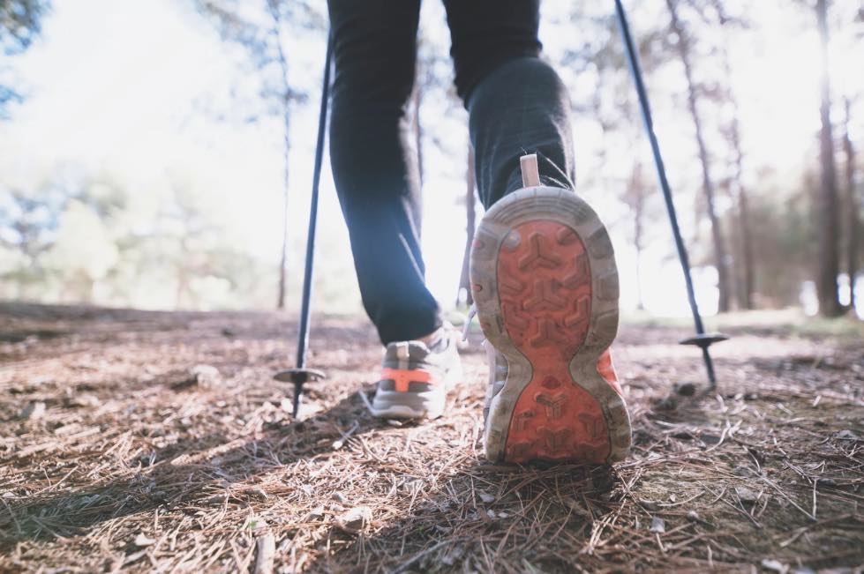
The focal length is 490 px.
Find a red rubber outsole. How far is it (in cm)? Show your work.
Pixel: (551, 344)
Edge pixels: (538, 220), (559, 458)
Span in pixels = √((559 − 538)² + (458 − 220)²) = 239 px
Real span ≈ 17.5 cm
Distance from the camera = focal length × real span ÷ span in pixels = 490 × 17.5 ÷ 239 = 35.9 cm
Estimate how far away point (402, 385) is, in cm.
49.5
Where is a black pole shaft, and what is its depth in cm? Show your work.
Pixel: (312, 219)
Edge pixels: (296, 407), (331, 37)
Span in pixels = √((331 − 296)² + (407 − 37)²) = 372 px
Real span ≈ 45.6 cm
Distance from the camera = focal length × real span ÷ span in pixels = 490 × 45.6 ÷ 372 = 60.1 cm
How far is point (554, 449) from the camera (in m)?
0.372
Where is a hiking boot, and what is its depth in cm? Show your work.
Pixel: (550, 331)
Edge pixels: (537, 185), (563, 460)
Span in pixels = √((563 − 537)² + (460 − 185)²) = 276 px
Real span ≈ 20.2 cm
Distance from the camera = focal length × real span ÷ span in pixels = 490 × 20.2 ÷ 276 = 35.9 cm
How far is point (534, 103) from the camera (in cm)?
42.0
